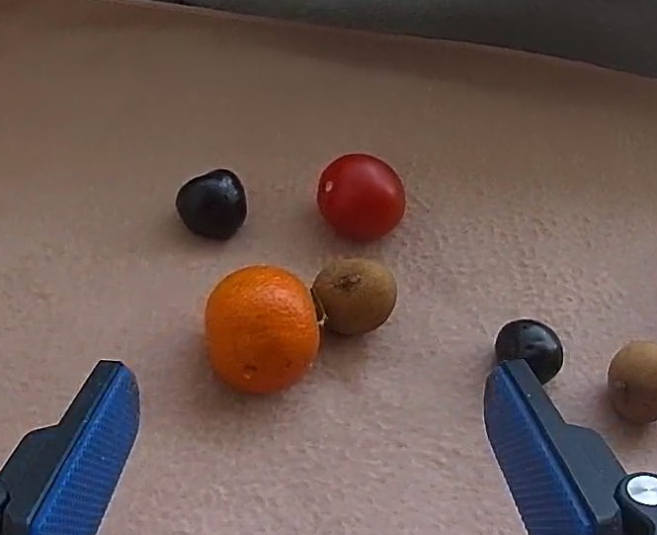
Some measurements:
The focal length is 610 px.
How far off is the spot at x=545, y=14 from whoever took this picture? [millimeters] Approximately 295mm.
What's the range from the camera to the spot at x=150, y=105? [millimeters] Approximately 255mm.
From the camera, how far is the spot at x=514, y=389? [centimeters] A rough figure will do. Approximately 11cm.
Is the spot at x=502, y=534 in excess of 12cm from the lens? Yep.
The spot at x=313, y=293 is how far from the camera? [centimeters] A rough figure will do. Approximately 20cm.
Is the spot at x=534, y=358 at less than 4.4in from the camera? Nope.
